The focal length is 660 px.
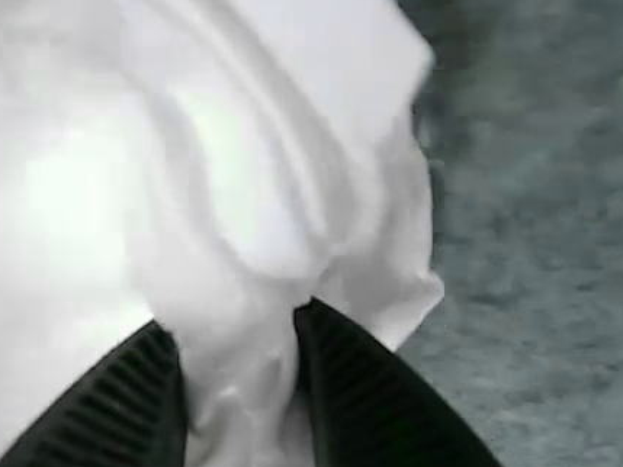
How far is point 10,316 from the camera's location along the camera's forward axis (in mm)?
128

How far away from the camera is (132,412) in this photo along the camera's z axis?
0.10 metres

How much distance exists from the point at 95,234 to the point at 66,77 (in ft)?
0.10

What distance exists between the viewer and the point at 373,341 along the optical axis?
11.4cm

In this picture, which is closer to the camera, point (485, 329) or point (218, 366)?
point (218, 366)

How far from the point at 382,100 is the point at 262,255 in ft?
0.12

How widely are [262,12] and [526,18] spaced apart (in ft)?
0.14

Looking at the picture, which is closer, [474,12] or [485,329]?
[474,12]

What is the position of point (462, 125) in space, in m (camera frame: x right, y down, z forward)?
(0.027, -0.019, 0.116)

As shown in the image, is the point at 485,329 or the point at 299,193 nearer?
the point at 299,193

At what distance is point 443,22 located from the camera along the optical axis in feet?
0.34

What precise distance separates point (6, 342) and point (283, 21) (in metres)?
0.08

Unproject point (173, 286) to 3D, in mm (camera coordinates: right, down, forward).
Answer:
(-25, 10, 121)

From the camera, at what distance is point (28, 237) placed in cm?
12.0

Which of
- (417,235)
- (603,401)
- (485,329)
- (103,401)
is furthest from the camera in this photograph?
(603,401)

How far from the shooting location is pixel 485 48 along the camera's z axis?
0.11 meters

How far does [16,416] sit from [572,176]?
12.3 cm

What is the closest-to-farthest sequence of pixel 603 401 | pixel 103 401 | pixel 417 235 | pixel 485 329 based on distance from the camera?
1. pixel 103 401
2. pixel 417 235
3. pixel 485 329
4. pixel 603 401

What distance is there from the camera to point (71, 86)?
0.11 m

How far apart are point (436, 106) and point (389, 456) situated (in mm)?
58

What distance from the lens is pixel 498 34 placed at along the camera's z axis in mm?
106

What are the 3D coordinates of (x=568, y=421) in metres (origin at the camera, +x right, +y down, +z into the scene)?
(0.069, 0.051, 0.182)

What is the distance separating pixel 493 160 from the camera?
0.12 meters
